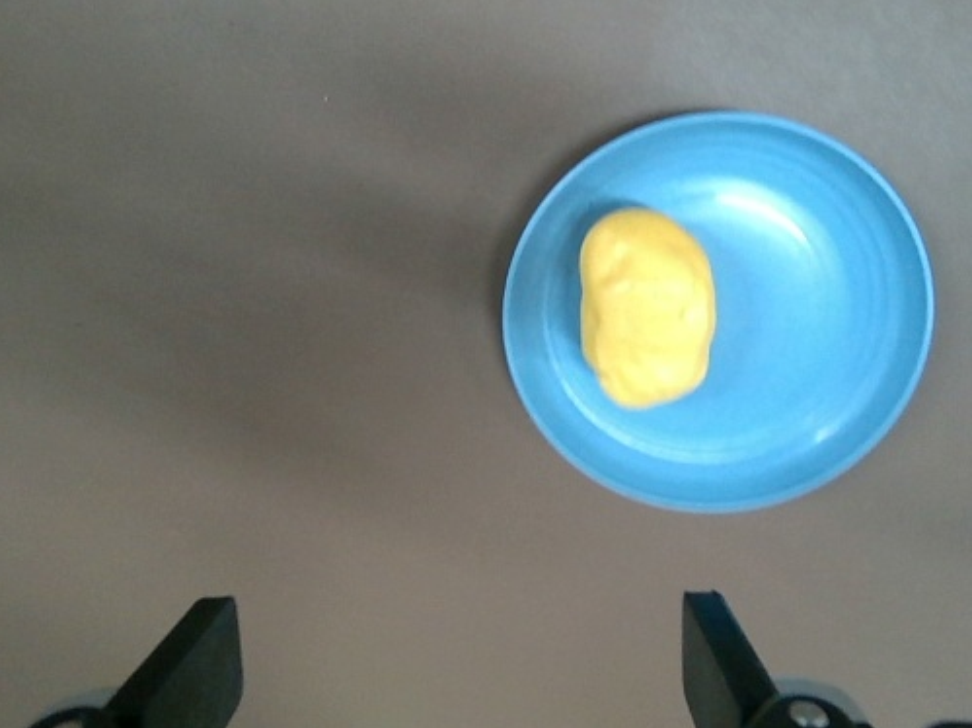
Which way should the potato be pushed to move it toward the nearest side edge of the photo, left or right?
Right
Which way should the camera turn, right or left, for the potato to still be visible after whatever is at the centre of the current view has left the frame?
Right
